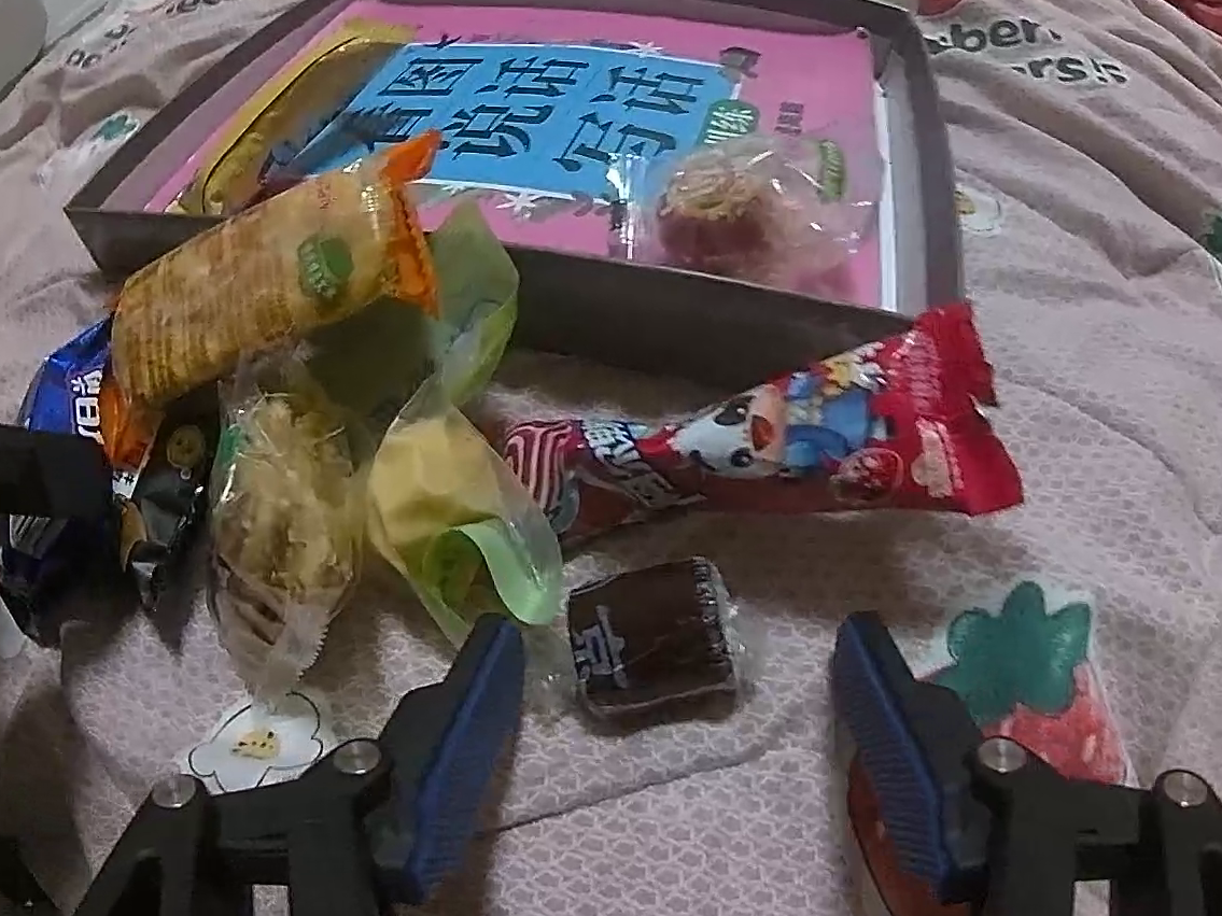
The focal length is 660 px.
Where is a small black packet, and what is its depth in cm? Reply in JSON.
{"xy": [164, 510], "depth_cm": 11.7}
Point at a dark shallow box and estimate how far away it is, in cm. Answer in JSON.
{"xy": [724, 322], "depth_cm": 14.8}
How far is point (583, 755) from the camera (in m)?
0.114
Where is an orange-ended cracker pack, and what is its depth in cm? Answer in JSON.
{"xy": [261, 284], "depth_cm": 11.2}
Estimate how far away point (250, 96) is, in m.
0.229
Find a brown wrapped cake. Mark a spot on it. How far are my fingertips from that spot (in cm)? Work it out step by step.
Where the fingertips would meet: pixel (687, 637), depth ≈ 12.9 cm
Brown wrapped cake: pixel (654, 639), depth ≈ 11.1 cm
Forward = object depth - fingertip depth = 11.1 - 12.9 = -1.8 cm
Right of the fingertips ≈ -0.6 cm
Down from the fingertips ≈ -0.5 cm
Total distance = √(forward² + right² + down²) = √((-1.8)² + (-0.6)² + (-0.5)²) = 2.0 cm
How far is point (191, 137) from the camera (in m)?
0.203
